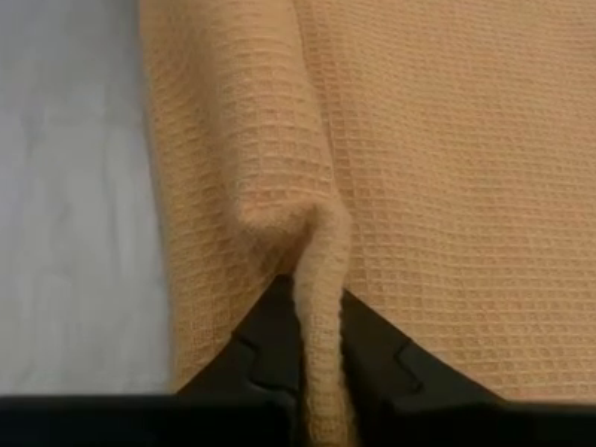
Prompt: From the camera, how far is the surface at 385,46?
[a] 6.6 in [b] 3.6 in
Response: [a] 6.6 in

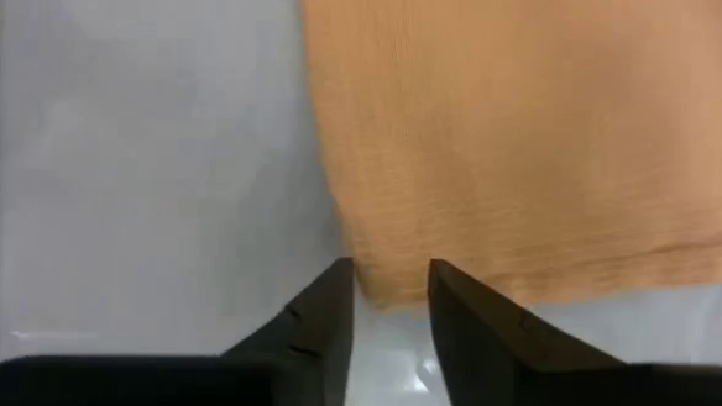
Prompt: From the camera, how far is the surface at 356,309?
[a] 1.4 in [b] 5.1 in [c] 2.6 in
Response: [b] 5.1 in

